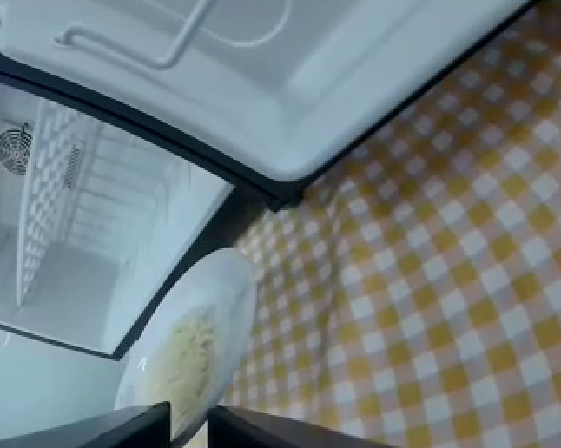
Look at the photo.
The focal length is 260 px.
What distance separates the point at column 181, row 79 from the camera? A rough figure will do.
Estimated at 9 cm.
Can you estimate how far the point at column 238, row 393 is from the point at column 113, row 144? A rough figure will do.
Straight line: 38 cm.
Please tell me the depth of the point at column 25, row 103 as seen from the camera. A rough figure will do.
Roughly 26 cm.
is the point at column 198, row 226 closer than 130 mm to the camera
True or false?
false
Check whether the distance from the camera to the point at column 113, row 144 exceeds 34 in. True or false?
false
